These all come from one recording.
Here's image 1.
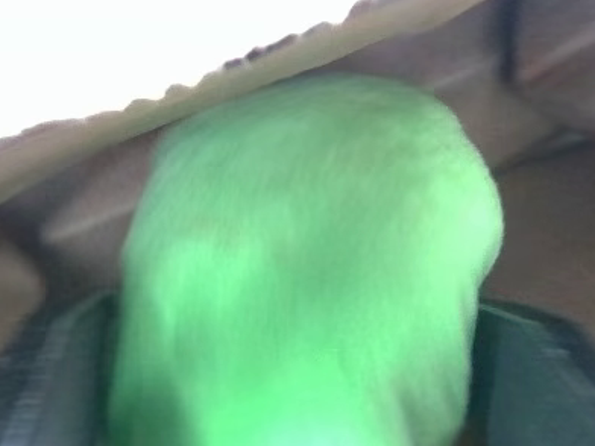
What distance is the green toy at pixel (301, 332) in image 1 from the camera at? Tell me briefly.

I'd say 7.5 cm.

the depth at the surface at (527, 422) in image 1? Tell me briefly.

About 7.8 cm from the camera.

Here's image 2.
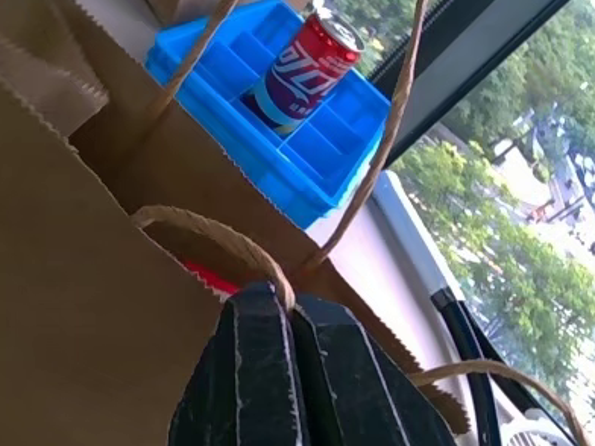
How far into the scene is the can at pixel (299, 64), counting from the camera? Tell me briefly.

Maybe 48.6 cm.

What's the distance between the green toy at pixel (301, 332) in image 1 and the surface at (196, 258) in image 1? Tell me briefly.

It comes to 1.7 cm.

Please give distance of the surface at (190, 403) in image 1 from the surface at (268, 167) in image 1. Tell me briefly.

Somewhere around 3.3 cm.

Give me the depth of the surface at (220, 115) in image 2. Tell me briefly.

42.3 cm, roughly.

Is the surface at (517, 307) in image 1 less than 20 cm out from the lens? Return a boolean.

True

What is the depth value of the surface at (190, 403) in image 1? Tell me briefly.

Roughly 7.4 cm from the viewpoint.

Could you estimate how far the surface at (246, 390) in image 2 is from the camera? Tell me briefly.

Depth: 6.4 cm.

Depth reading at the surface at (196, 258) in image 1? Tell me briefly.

Roughly 7.9 cm from the viewpoint.

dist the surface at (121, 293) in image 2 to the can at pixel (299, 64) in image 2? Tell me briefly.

I'd say 40.6 cm.

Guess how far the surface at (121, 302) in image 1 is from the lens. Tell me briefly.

8.5 cm from the camera.

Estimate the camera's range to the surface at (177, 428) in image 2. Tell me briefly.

Approximately 6.5 cm.

